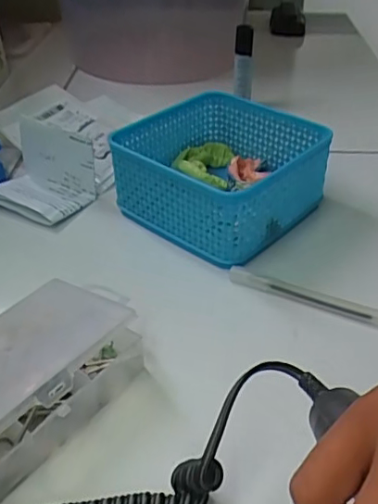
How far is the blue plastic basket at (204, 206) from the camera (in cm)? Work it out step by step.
Endpoints: (108, 142), (332, 142)
True size ≈ 17.7 cm
Size in the image = 332 − 108 = 224 px
Focal length ≈ 540 px
Distance = focal length × true size / size in the image = 540 × 17.7 / 224 = 42.7 cm
